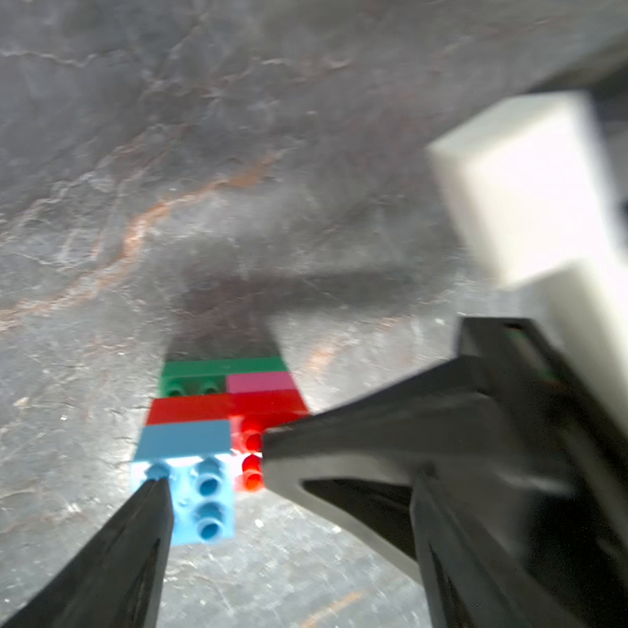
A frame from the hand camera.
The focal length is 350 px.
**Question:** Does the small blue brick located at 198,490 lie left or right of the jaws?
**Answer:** Left

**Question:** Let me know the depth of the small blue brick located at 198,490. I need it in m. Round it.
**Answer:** 0.11 meters

